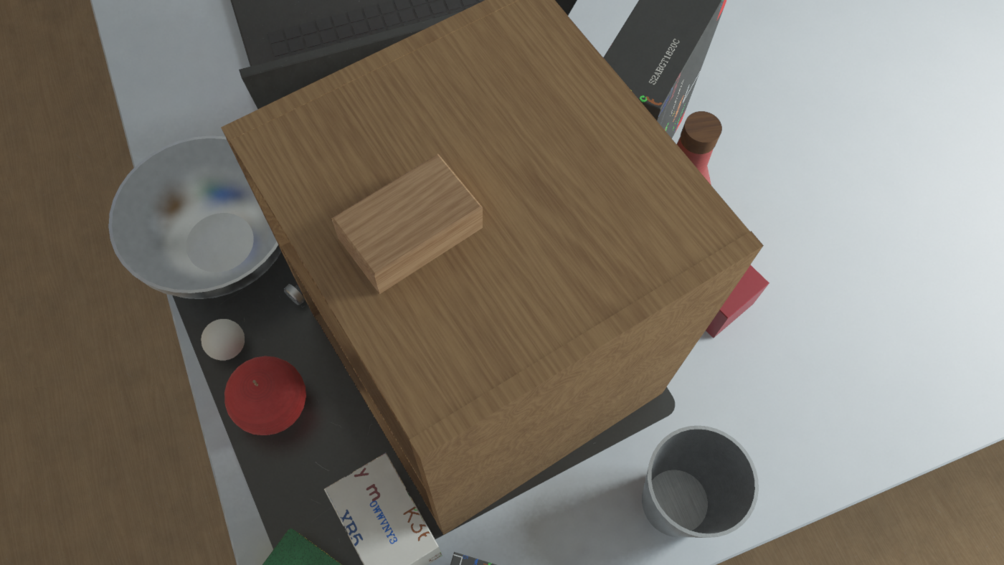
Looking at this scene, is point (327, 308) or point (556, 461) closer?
point (327, 308)

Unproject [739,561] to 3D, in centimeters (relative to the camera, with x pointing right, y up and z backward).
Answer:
(40.3, -47.2, -143.1)

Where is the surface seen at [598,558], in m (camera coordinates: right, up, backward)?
(0.087, -0.248, -0.759)

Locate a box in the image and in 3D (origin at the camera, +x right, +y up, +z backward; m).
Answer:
(382, 517), at (-0.099, -0.195, -0.701)

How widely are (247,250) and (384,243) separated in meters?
0.426

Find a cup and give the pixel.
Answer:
(699, 484)

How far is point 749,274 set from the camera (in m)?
0.816

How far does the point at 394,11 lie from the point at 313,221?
0.543 metres

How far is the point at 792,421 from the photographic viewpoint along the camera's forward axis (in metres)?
0.815

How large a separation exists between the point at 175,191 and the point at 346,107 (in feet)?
1.274

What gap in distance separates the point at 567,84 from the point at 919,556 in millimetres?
1248

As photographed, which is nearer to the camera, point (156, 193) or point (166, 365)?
point (156, 193)

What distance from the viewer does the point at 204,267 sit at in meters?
0.862

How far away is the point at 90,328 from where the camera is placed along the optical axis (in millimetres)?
1573

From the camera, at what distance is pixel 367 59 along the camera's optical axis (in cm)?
57.9

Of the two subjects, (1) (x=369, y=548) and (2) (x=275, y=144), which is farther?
(1) (x=369, y=548)

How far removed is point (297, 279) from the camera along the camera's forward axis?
75.3 centimetres

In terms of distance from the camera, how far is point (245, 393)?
0.746 metres

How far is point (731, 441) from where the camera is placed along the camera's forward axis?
699mm
